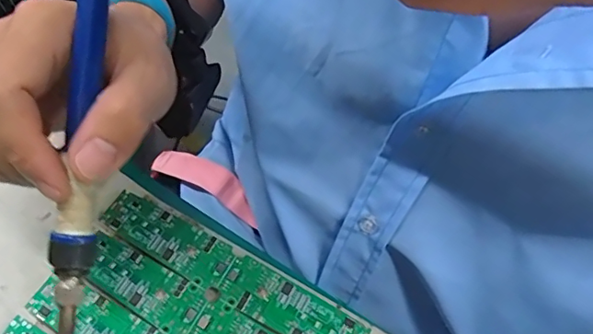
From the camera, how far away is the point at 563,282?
31.1 centimetres

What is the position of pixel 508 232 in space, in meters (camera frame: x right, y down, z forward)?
(0.117, 0.037, 0.329)

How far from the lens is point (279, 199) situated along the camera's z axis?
1.323 ft

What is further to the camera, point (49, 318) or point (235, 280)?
point (235, 280)

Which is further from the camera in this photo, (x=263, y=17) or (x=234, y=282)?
(x=263, y=17)

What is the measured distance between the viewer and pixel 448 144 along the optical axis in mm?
312

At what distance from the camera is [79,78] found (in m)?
0.197

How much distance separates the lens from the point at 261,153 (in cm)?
38.7

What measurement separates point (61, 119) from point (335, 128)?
199 mm

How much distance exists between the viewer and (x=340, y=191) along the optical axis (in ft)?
1.215

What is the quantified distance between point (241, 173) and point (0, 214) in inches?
9.72

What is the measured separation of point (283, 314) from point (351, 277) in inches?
5.58

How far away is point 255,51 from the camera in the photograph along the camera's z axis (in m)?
0.341

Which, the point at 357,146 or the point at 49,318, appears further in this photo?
the point at 357,146

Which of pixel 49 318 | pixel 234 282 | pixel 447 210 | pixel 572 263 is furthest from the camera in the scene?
pixel 447 210

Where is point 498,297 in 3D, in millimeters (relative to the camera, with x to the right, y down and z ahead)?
(117, 78, 345)

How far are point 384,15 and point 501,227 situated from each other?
14.4 cm

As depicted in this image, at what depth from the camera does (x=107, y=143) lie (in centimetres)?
18.6

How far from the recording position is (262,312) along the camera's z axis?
26.2cm

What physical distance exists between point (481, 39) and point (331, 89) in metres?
0.106

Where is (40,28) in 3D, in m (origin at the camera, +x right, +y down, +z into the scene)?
(-0.100, -0.055, 0.188)

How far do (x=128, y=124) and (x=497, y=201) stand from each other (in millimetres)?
221

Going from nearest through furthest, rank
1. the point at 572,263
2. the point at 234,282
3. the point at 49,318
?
1. the point at 49,318
2. the point at 234,282
3. the point at 572,263
